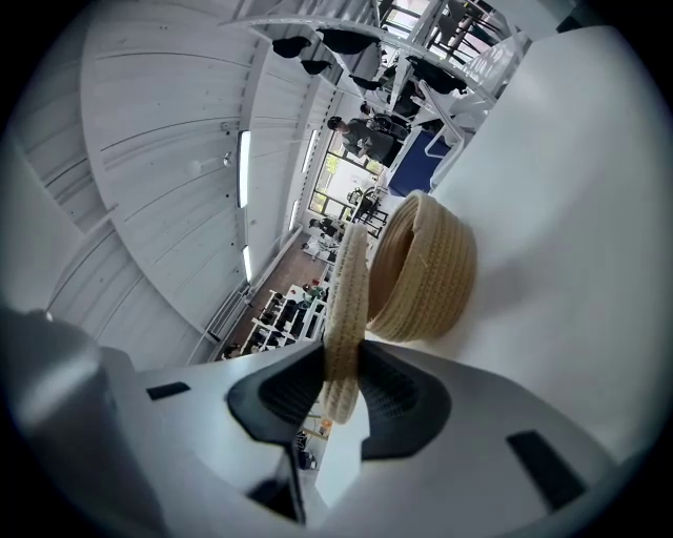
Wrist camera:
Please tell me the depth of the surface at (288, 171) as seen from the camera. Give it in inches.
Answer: I'd estimate 152.6 in.
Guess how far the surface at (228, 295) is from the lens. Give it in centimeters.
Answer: Looks like 374.0 cm.
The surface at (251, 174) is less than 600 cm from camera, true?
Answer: yes
